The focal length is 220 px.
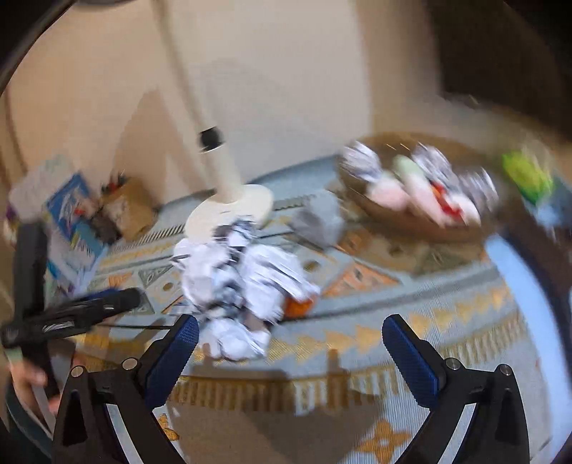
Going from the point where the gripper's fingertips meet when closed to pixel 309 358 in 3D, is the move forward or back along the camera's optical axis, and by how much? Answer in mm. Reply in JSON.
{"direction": "forward", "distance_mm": 46}

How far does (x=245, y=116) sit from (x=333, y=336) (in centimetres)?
36.0

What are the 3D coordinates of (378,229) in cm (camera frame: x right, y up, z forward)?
(11.6, 2.8, 26.6)

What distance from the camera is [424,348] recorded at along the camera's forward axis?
7.1 cm

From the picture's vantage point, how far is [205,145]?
0.295 meters

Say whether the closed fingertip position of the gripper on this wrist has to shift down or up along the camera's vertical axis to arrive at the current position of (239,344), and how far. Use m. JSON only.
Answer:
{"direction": "down", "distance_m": 0.040}

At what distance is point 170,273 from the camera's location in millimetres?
295

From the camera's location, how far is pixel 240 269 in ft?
0.560

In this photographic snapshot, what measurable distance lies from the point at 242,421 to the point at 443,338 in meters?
0.191

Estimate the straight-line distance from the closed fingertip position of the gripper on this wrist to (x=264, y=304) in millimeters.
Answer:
28

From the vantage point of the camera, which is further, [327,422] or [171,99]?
[171,99]

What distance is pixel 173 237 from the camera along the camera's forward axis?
0.362 m

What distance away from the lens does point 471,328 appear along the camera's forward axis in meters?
0.146

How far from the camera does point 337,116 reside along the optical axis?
327mm

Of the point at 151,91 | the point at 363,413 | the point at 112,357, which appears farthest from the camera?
the point at 151,91

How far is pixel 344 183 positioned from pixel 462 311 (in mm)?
196

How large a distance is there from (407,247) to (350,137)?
9.40 inches

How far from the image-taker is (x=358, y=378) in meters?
0.152

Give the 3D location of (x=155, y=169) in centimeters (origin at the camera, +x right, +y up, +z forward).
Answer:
(-28.3, 17.6, 38.4)

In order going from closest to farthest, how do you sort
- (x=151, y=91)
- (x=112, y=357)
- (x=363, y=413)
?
(x=363, y=413), (x=112, y=357), (x=151, y=91)

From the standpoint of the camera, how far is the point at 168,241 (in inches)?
13.97

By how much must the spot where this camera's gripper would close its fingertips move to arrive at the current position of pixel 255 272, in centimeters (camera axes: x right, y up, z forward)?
(-2.5, 2.1, 3.3)

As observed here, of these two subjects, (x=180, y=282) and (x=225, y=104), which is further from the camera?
(x=225, y=104)

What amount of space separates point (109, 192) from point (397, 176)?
51.5 cm

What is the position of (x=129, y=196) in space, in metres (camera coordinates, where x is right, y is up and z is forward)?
(-0.317, 0.111, 0.348)

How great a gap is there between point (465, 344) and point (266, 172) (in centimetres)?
41.2

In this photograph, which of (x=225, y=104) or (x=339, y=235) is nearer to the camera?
(x=339, y=235)
